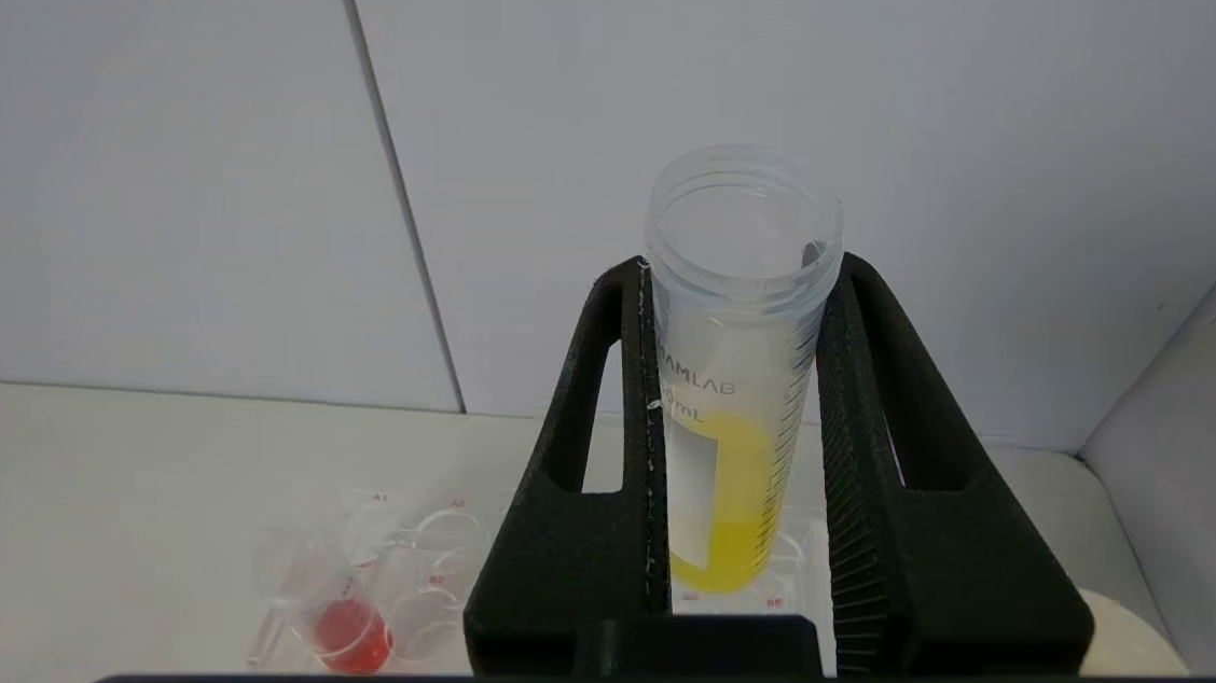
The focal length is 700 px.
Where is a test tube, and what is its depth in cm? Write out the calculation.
Pixel: (305, 571)
Edges: (284, 623), (358, 576)
Size in the image = sqrt((358 - 284)**2 + (623 - 576)**2) = 88 px
Real size ~ 3.7 cm
Distance = focal length * real size / size in the image = 700 * 3.7 / 88 = 29.4 cm
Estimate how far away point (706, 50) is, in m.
0.27
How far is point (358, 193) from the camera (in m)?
0.33
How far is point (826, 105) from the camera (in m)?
0.28
